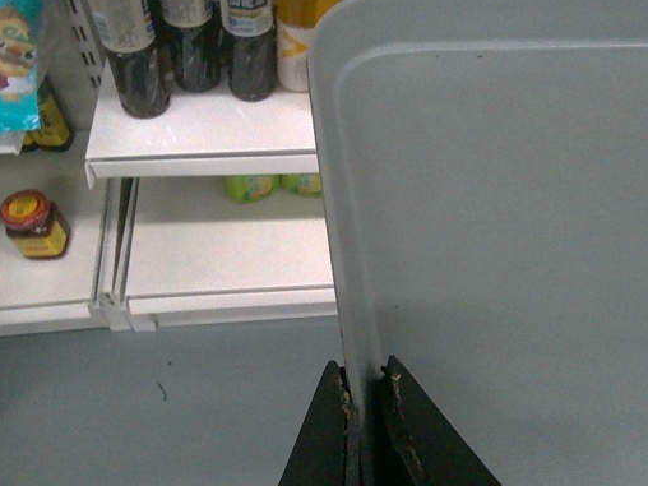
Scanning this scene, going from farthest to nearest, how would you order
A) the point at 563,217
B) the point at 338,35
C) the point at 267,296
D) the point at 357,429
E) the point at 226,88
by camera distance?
the point at 267,296 > the point at 226,88 > the point at 338,35 > the point at 563,217 > the point at 357,429

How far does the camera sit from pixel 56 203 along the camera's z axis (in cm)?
91.8

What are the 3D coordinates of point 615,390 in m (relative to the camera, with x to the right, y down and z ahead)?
(0.059, 0.030, 0.104)

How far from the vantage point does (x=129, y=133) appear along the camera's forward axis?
0.671 meters

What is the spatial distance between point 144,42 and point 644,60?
1.876 ft

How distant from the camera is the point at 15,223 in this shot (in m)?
0.767

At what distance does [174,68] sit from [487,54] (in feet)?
2.038

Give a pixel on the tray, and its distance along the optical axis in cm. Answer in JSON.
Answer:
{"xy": [533, 265], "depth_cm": 12.0}

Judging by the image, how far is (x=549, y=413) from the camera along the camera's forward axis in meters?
0.101

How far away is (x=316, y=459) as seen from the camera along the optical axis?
0.070m

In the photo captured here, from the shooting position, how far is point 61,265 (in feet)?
2.776

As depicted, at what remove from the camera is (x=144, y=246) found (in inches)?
34.67

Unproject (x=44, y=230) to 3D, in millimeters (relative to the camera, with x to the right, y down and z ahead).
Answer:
(-440, -21, 794)

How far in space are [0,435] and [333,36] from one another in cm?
97.8

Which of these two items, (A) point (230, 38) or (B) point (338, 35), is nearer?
(B) point (338, 35)

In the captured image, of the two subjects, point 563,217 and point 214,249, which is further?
point 214,249

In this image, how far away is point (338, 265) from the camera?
114mm

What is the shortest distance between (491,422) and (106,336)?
98.4cm
